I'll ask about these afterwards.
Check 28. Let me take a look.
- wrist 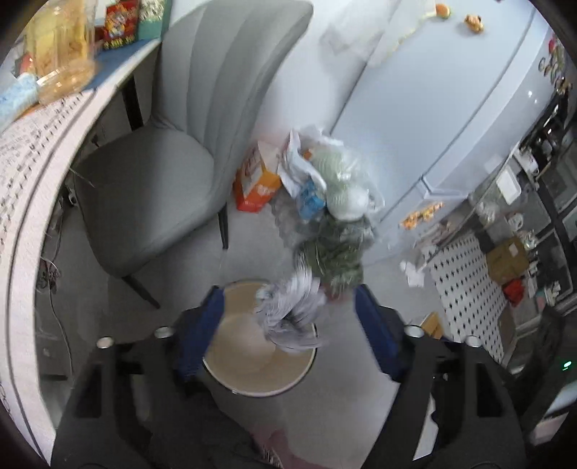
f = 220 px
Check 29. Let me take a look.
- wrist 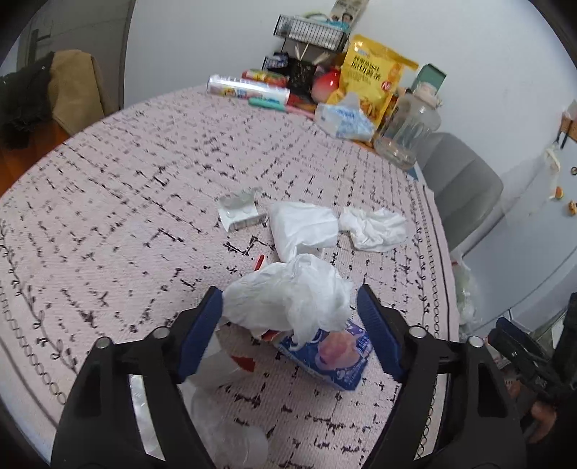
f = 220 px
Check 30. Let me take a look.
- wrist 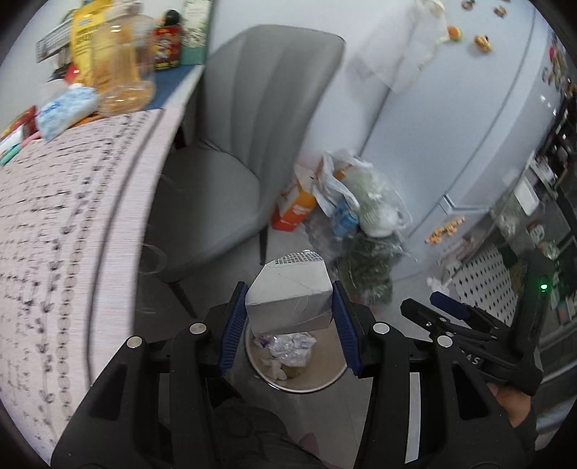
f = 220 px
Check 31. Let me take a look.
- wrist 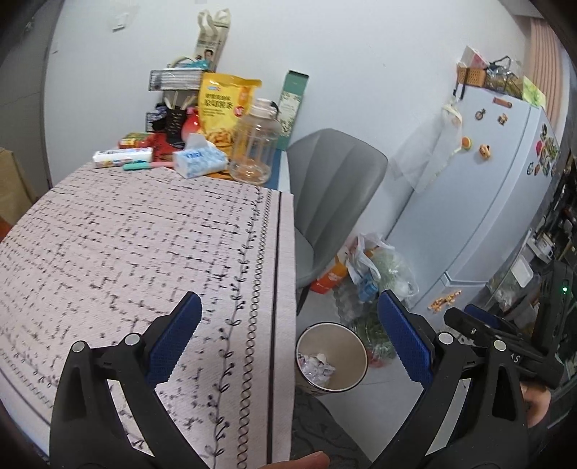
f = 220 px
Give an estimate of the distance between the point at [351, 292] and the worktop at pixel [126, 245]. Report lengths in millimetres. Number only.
1074
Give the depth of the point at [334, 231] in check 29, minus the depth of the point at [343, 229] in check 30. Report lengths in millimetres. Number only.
-651
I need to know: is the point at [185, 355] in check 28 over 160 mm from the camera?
No.
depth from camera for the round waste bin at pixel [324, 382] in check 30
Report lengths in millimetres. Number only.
386
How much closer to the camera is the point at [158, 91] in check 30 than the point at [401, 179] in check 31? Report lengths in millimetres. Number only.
735
